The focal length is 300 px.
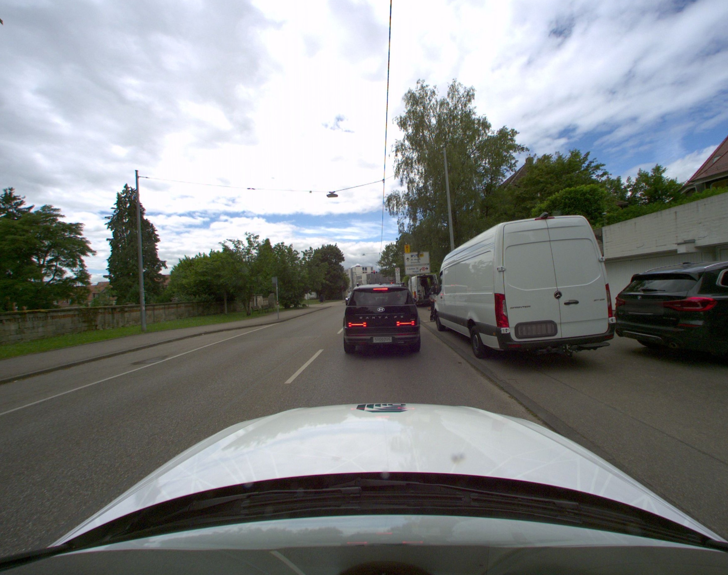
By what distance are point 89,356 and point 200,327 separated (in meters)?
7.72

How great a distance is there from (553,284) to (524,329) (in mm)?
882

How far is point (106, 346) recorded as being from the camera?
11.9 metres

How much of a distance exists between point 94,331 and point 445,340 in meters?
18.4

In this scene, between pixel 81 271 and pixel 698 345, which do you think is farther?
pixel 81 271

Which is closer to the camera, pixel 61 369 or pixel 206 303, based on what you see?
pixel 61 369

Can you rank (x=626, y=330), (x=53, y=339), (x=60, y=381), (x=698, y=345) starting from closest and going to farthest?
(x=698, y=345) → (x=626, y=330) → (x=60, y=381) → (x=53, y=339)

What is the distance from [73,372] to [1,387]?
1.21 meters

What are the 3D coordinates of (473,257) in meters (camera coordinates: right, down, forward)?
(2.36, -0.64, 6.34)

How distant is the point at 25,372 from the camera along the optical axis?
784 centimetres

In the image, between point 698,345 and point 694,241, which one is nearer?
point 698,345

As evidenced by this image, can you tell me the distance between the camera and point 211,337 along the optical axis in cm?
1375

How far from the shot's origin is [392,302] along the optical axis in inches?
266

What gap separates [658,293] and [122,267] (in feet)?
190

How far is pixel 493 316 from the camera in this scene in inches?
206

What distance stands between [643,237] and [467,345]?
8205 mm

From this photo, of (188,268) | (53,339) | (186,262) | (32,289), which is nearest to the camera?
(53,339)

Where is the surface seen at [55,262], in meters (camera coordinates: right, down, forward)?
(-44.08, -3.56, 45.36)

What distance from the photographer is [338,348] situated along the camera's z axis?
26.8ft

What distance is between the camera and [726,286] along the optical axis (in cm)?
439

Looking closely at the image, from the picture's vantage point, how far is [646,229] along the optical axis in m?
9.91

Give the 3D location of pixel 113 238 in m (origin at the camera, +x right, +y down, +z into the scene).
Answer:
(-37.30, -7.16, 46.93)

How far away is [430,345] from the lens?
8086 mm
